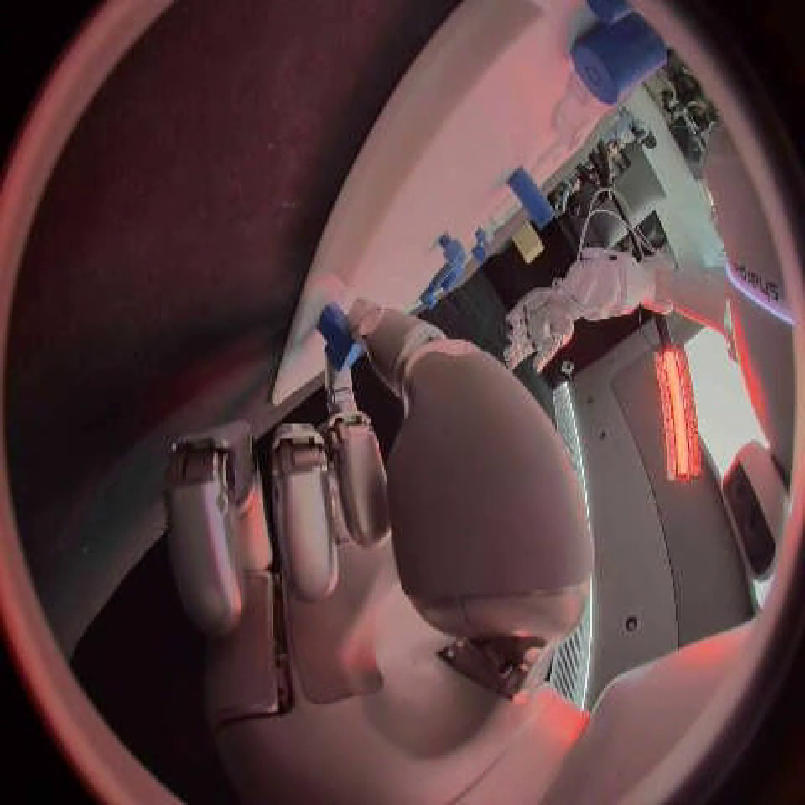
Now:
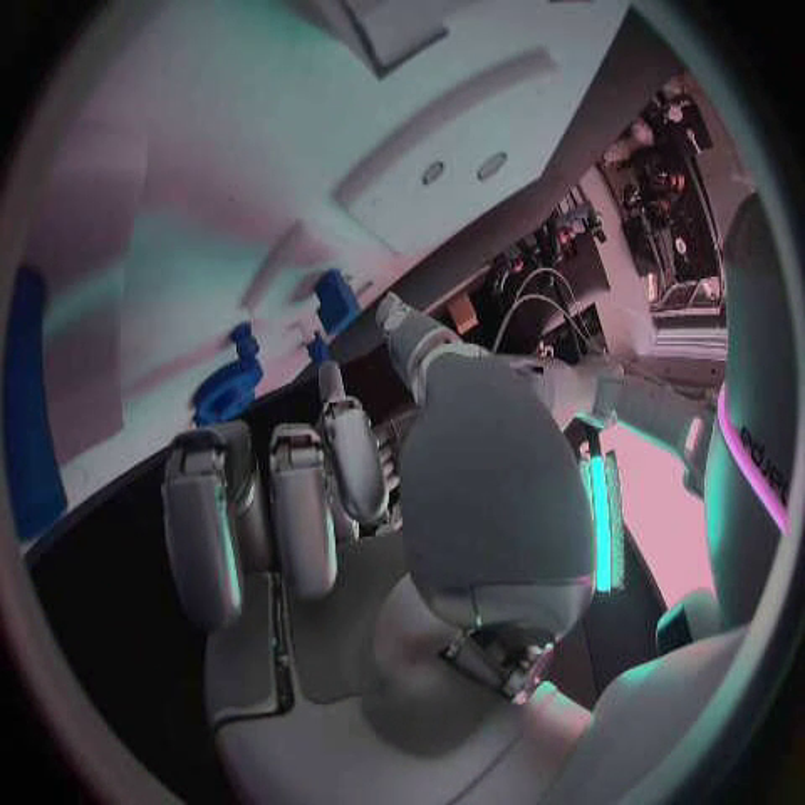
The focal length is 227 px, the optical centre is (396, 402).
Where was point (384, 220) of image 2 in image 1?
[537, 175]
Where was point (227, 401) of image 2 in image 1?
[449, 276]
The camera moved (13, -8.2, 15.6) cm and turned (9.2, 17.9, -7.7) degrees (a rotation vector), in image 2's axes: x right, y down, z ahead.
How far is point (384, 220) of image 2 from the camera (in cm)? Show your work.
Match in image 1: (537, 175)
Lens distortion: too large to triangulate
Estimated depth: about 11.0 cm
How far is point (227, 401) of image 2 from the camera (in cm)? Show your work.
Match in image 1: (449, 276)
Lens distortion: too large to triangulate
Estimated depth: about 15.4 cm
